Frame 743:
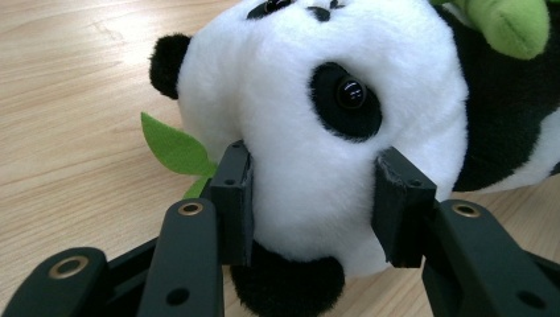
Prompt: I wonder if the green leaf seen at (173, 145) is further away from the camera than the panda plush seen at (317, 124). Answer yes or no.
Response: Yes.

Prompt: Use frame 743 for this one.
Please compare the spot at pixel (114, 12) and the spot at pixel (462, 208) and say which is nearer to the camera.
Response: The spot at pixel (462, 208).

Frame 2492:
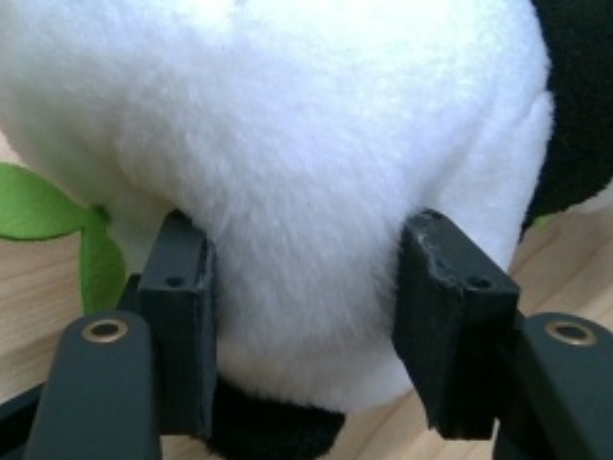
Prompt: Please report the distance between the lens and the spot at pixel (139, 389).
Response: 58 millimeters.

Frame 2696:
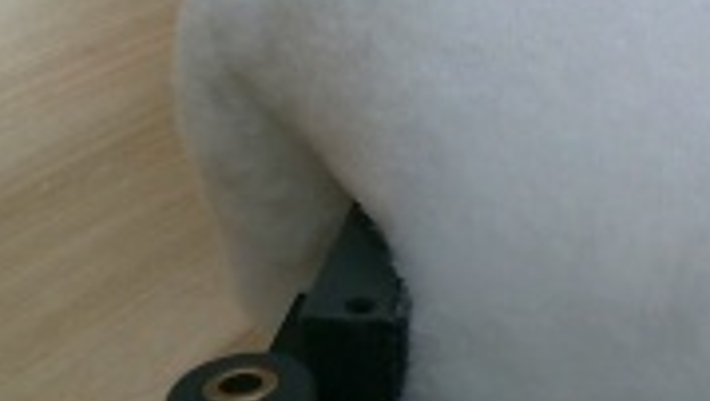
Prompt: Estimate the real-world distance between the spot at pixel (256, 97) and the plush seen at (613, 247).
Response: 46 millimeters.

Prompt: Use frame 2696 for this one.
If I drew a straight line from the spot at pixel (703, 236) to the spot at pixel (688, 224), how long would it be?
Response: 2 millimeters.

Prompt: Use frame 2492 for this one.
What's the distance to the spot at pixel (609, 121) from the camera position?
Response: 134 millimeters.

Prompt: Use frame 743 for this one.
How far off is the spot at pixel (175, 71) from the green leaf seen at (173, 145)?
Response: 33 millimeters.

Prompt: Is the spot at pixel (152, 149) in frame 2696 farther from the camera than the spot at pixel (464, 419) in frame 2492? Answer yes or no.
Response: Yes.

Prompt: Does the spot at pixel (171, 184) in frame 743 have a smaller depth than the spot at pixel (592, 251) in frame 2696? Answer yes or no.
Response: No.

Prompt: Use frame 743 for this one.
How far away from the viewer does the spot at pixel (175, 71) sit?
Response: 113 millimeters.

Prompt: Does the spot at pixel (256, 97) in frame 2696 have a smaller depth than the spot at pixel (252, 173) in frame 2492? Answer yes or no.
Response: No.

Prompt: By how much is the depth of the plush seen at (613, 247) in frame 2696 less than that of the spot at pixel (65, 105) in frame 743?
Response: 95 millimeters.

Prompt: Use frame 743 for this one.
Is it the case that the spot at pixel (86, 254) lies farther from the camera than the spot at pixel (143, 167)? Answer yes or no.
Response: No.

